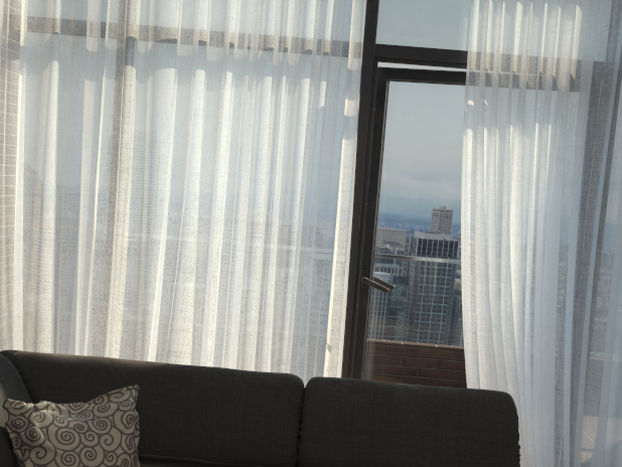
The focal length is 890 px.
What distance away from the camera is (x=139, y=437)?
256 centimetres

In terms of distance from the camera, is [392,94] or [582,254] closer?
[582,254]

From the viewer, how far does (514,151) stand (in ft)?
13.5

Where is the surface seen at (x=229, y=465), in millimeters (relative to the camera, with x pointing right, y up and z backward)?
(-238, -680, -2590)

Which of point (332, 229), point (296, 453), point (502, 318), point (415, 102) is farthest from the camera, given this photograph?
point (415, 102)

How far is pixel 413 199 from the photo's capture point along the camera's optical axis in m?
4.58

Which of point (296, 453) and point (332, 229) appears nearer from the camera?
point (296, 453)

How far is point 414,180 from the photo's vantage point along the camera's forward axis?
4.58 meters

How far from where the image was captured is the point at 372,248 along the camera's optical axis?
15.1ft

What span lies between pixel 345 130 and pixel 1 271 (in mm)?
1754

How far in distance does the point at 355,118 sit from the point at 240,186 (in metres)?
0.65

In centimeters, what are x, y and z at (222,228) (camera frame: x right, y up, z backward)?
(-41, 2, -421)

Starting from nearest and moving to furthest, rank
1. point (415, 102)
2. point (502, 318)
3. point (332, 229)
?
point (502, 318) → point (332, 229) → point (415, 102)

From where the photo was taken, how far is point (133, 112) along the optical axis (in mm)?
4208

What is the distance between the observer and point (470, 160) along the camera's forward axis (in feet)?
13.6

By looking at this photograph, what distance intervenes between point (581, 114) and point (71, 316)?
2575 millimetres

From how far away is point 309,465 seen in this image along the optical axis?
252 cm

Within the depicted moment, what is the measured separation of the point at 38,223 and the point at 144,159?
2.06 feet

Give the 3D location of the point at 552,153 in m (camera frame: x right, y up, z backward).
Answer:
(1.10, 0.37, -4.08)

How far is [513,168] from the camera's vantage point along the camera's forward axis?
4.11m

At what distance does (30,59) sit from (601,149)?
2.64 m

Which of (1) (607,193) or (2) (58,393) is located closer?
(2) (58,393)

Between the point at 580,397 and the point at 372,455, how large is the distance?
192cm
